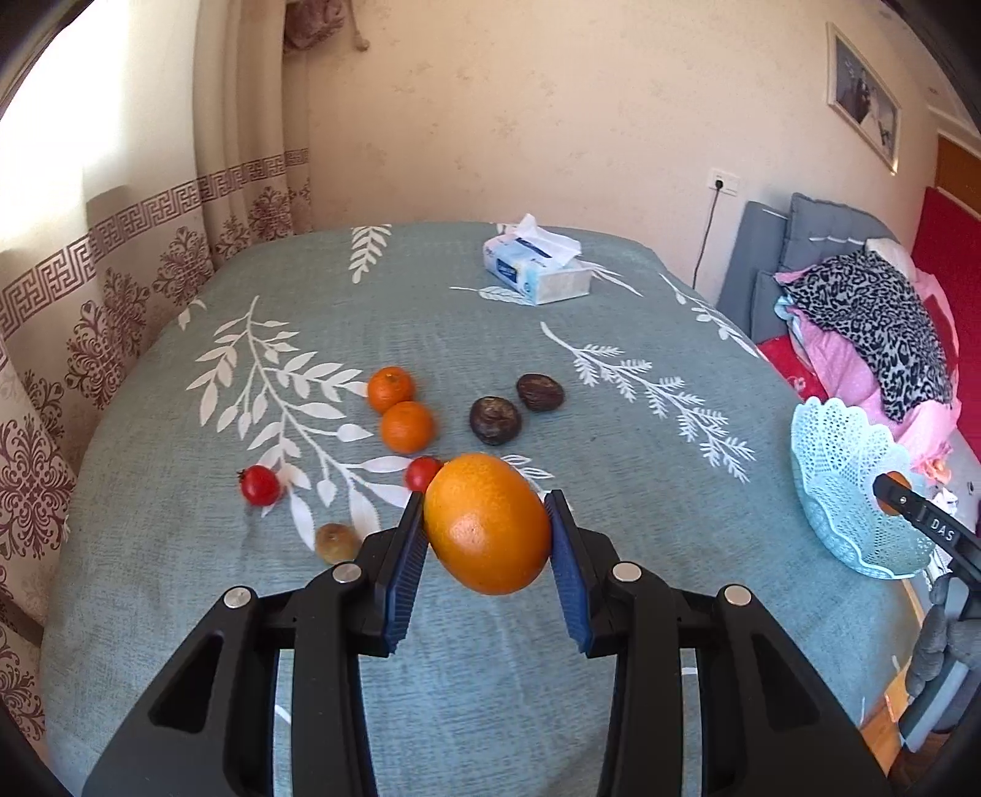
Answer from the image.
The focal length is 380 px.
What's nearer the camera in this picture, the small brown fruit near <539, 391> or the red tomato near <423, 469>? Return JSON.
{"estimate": "red tomato"}
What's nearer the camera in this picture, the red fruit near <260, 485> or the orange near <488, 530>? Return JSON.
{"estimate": "orange"}
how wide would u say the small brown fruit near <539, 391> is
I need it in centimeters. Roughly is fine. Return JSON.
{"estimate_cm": 4}
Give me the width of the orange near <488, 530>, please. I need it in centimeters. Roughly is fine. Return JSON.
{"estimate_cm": 3}
